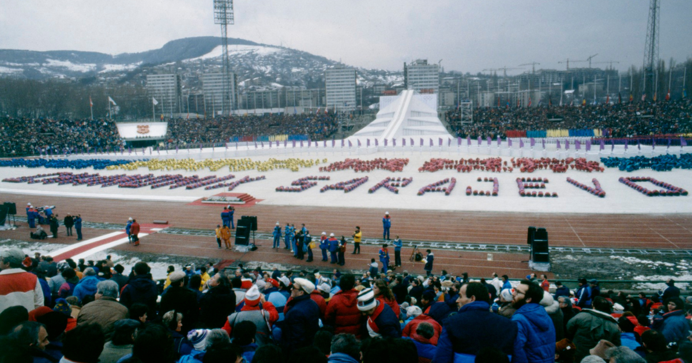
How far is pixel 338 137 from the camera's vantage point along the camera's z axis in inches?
2761

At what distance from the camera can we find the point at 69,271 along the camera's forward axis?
7332 mm

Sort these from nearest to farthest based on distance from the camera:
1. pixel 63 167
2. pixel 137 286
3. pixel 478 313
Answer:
pixel 478 313
pixel 137 286
pixel 63 167

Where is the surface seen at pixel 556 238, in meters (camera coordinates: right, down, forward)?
(7.70, 2.10, 15.60)

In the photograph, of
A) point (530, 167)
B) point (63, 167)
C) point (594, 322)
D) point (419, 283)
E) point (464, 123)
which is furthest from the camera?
point (464, 123)

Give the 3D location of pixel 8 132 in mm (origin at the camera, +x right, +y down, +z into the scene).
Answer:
(-44776, -6473, 56594)

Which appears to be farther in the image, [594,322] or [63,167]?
[63,167]

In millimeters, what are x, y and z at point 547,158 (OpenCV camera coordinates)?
(16883, -1956, 35688)

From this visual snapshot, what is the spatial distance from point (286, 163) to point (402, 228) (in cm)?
2350

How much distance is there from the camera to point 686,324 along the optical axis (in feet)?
16.4

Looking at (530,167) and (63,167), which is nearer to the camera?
(530,167)

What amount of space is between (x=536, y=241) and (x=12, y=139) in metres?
65.2

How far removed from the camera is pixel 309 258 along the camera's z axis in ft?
46.4

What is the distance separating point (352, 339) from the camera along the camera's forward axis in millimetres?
3557

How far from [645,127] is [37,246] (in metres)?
59.1

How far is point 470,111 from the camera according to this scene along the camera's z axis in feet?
219

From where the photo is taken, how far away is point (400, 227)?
59.4ft

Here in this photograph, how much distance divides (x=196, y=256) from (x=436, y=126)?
55.2 meters

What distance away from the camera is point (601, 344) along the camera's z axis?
3824 millimetres

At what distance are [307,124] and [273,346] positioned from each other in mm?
71273

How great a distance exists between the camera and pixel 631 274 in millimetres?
11906

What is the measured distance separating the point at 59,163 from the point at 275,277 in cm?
4394

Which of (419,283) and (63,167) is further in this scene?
(63,167)
